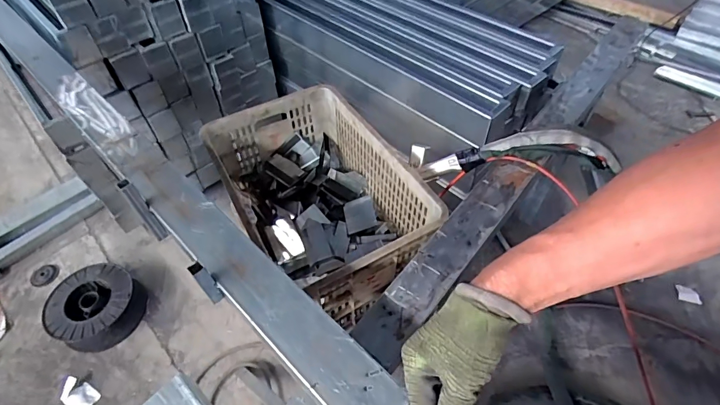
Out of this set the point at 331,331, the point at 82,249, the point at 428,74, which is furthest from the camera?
the point at 82,249

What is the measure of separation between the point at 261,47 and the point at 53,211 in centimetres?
99.4

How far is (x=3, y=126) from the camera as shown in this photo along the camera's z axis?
181.4 cm

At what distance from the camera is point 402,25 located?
117.3 cm

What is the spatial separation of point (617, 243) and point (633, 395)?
1098mm

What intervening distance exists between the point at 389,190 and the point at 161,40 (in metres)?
0.80

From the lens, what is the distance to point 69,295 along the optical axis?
47.12 inches

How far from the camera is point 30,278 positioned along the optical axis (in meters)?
1.36

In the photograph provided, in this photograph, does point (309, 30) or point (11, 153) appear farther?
point (11, 153)

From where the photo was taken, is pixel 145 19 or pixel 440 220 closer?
pixel 440 220

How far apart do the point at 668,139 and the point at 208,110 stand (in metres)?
2.00

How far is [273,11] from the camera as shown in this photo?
1279mm

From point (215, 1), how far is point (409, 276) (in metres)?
0.97

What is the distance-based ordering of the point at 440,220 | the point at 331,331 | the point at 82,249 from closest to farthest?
1. the point at 331,331
2. the point at 440,220
3. the point at 82,249

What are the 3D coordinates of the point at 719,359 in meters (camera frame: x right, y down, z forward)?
(1.074, 0.468, 1.192)

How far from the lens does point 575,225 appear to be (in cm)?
34.7

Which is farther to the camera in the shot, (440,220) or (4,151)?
(4,151)

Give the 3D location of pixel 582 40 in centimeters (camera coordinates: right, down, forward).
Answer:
(134.1, -97.5, 239.9)

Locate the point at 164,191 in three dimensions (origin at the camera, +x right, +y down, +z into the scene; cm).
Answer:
(-33.2, -1.8, 67.6)

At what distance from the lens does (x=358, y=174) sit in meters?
1.03

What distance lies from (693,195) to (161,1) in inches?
48.16

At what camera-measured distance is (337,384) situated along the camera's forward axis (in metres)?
0.47

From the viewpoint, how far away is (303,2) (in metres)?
1.27
